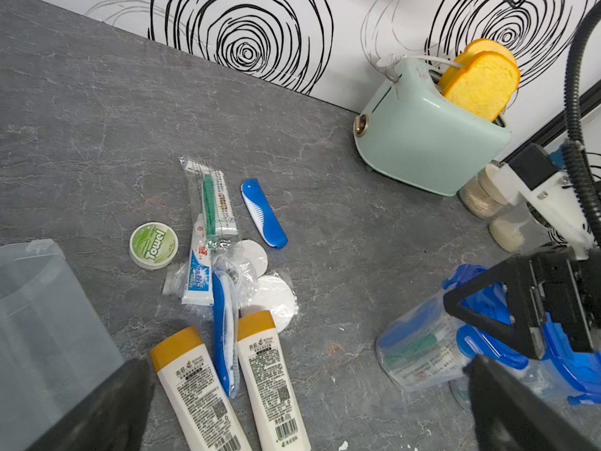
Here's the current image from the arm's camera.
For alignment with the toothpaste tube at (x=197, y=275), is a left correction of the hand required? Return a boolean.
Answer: true
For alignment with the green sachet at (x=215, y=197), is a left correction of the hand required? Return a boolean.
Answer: true
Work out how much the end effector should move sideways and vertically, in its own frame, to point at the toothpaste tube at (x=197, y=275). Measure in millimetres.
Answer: left 107 millimetres and down 145 millimetres
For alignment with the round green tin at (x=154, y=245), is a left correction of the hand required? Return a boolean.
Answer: true
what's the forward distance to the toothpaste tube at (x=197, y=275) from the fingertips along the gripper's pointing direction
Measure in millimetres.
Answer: approximately 197 millimetres
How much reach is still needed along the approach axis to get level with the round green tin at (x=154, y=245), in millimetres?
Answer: approximately 219 millimetres
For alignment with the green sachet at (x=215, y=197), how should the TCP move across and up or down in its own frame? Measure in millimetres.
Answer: left 104 millimetres and down 111 millimetres
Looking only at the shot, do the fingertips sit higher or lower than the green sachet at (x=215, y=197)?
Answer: lower
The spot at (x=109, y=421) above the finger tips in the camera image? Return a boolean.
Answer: false
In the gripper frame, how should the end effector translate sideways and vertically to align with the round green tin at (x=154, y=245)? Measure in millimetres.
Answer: left 155 millimetres and down 128 millimetres
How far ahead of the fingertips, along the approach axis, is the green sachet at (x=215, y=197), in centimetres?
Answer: approximately 28.0 centimetres
